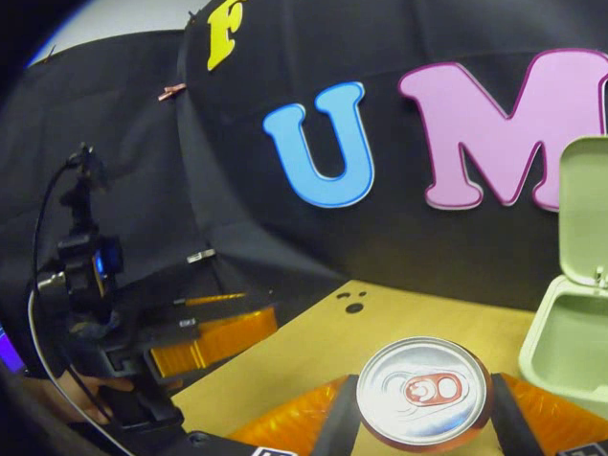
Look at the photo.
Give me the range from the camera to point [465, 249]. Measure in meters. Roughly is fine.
0.56 m
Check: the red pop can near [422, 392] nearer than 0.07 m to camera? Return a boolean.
False
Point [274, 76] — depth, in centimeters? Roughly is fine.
65 cm
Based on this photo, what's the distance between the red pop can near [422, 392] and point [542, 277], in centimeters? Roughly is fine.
53 cm
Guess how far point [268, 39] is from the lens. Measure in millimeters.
607 mm
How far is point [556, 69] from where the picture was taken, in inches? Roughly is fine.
10 in
